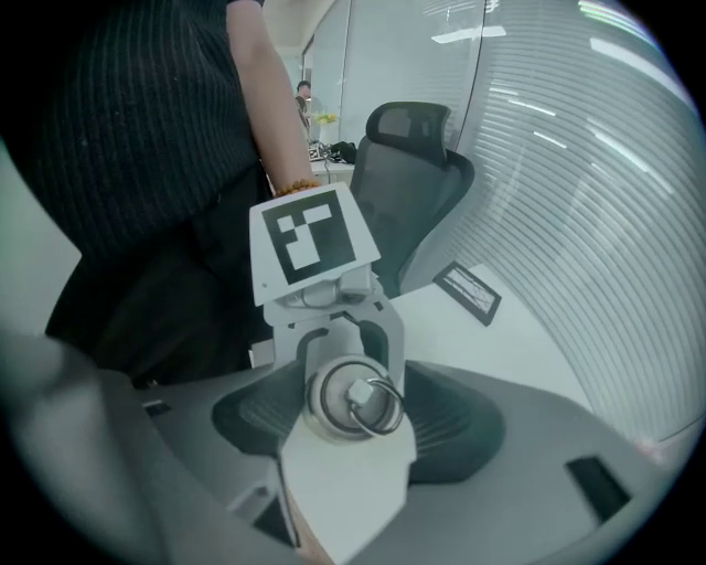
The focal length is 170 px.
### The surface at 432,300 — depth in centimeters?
31.5 centimetres

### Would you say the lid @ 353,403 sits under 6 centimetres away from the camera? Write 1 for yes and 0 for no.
0

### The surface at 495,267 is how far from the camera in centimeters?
40.3 centimetres

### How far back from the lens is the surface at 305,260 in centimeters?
10.8 centimetres

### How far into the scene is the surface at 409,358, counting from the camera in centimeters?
24.2 centimetres

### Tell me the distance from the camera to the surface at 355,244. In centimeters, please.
11.8 centimetres

